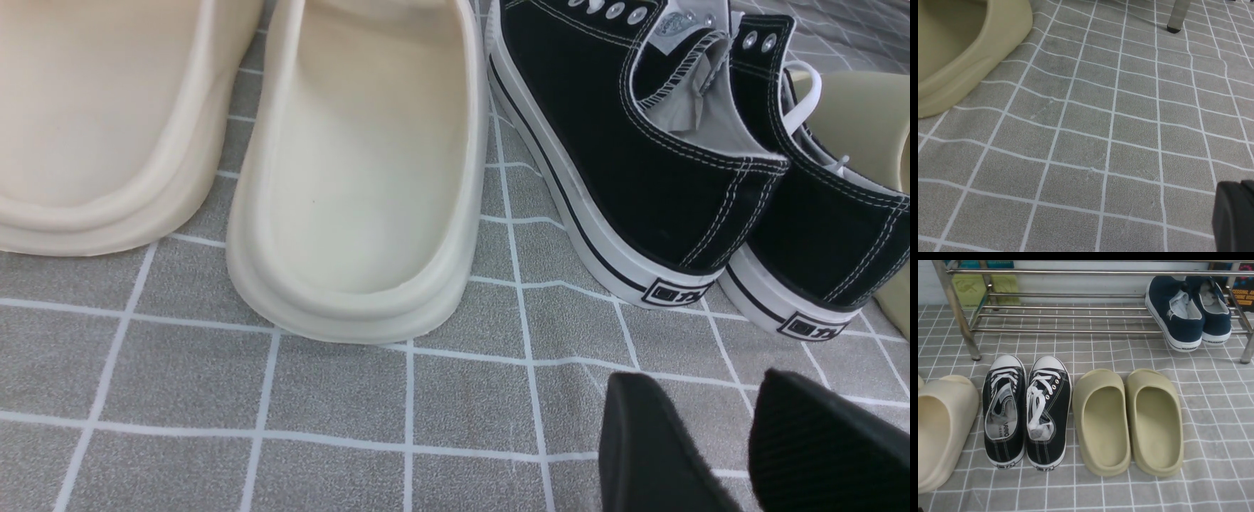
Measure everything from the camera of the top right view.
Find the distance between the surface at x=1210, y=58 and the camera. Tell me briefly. 394 mm or so.
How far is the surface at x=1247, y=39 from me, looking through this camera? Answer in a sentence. I'd say 456 mm.
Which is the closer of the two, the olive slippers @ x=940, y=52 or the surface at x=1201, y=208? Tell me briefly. The surface at x=1201, y=208, by the look of it.
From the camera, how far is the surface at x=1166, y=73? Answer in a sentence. It's about 351 mm away.
